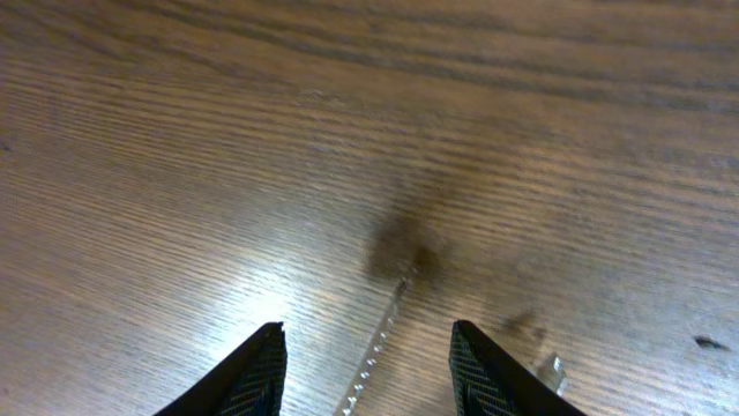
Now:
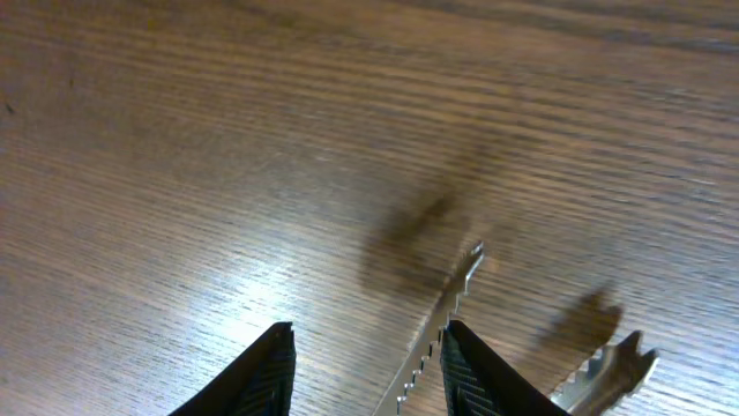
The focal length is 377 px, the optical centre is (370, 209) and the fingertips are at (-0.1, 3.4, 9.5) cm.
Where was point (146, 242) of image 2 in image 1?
[123, 264]
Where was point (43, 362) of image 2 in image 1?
[38, 374]
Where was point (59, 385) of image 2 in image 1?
[52, 395]
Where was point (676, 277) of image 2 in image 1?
[571, 295]
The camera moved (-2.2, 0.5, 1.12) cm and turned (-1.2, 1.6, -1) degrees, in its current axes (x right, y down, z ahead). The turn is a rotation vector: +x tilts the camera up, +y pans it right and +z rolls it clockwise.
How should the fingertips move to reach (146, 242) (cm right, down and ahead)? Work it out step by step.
Match in image 1: (123, 264)
Lens distortion: small
With the camera's turn undone = (123, 264) rotated by (1.2, -1.6, 1) degrees = (108, 252)
Shift in x = 108 − 146 = -38 px
Pixels from centre = 108 − 370 = -262 px
Depth = (focal length × move right − pixels from centre × move ahead) ÷ shift = (377 × (-2.2) − (-262) × 1.12) ÷ (-38) = (-829.4 − (-293.44)) ÷ (-38) = -535.96 ÷ (-38) = 14.1 cm
Right of the camera = (x − centre x) × depth ÷ focal length = (146 − 370) × 14.1 ÷ 377 = -8.4 cm
Down from the camera = (y − centre y) × depth ÷ focal length = (242 − 209) × 14.1 ÷ 377 = 1.2 cm
From the fingertips = (right, down, depth) − fingertips = (-8.4, 1.2, 14.1) − (-0.1, 3.4, 9.5) = (-8.3, -2.2, 4.6) cm
Is that point where the fingertips would close? no
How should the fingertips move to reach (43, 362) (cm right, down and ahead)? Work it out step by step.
Match in image 1: (38, 374)
Lens distortion: small
With the camera's turn undone = (38, 374) rotated by (1.2, -1.6, 1) degrees = (19, 363)
Shift in x = 19 − 43 = -24 px
Pixels from centre = 19 − 370 = -351 px
Depth = (focal length × move right − pixels from centre × move ahead) ÷ shift = (377 × (-2.2) − (-351) × 1.12) ÷ (-24) = (-829.4 − (-393.12)) ÷ (-24) = -436.28 ÷ (-24) = 18.2 cm
Right of the camera ≈ -16.0 cm
Down from the camera ≈ 7.5 cm
From the fingertips = (right, down, depth) − fingertips = (-16.0, 7.5, 18.2) − (-0.1, 3.4, 9.5) = (-15.9, 4.1, 8.7) cm
Is that point where the fingertips would close? no
